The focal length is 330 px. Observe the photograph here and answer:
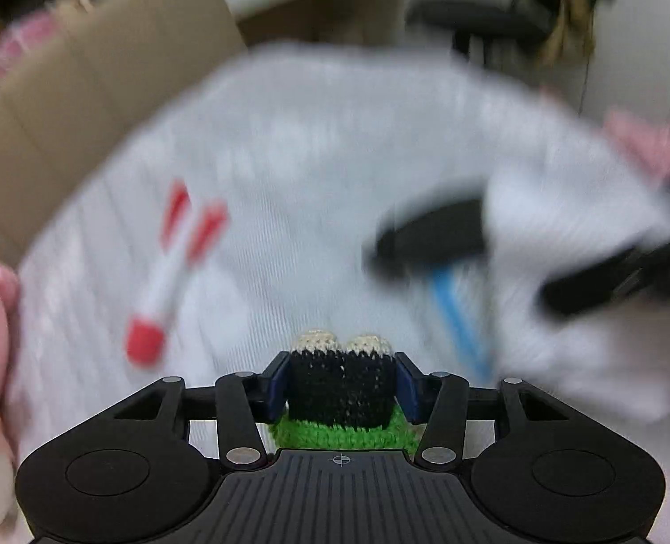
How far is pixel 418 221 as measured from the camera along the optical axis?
23.6 centimetres

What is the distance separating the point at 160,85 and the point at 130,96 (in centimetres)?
7.2

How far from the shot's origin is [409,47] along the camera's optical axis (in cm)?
129.8

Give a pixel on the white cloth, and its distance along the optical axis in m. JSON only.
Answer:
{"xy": [562, 234], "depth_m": 0.228}

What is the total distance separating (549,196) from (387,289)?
6.91 inches

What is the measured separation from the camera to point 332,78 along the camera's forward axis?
18.26 inches

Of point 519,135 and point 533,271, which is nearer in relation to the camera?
point 533,271

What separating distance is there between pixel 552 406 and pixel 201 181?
417 millimetres

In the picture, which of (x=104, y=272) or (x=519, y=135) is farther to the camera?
(x=104, y=272)

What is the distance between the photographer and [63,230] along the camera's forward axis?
45.6 centimetres

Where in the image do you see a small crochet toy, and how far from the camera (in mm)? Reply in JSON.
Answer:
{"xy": [340, 394], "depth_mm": 116}

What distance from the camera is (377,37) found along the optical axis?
4.422ft

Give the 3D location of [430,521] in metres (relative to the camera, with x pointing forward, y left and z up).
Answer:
(0.043, -0.016, -0.042)

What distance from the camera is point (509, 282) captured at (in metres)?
0.22

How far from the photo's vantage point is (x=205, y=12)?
21.45 inches

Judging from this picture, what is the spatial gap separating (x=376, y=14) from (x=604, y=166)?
1.49 m

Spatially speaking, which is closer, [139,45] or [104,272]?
[104,272]

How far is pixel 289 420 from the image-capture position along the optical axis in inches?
4.57

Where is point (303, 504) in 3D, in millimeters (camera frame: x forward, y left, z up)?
(48, 6, -41)
